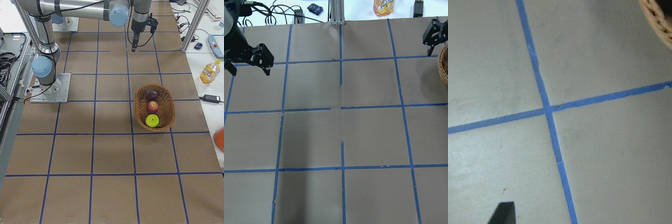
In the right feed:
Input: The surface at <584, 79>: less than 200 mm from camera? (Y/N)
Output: N.
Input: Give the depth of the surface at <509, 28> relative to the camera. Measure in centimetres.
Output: Around 41.5 cm.
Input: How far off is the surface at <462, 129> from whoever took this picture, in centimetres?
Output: Around 45.5 cm.
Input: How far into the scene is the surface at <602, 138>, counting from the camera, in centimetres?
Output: Around 44.9 cm.
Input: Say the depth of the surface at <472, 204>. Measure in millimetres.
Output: Around 485 mm.
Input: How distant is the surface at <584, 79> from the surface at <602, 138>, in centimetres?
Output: Around 9.3 cm.
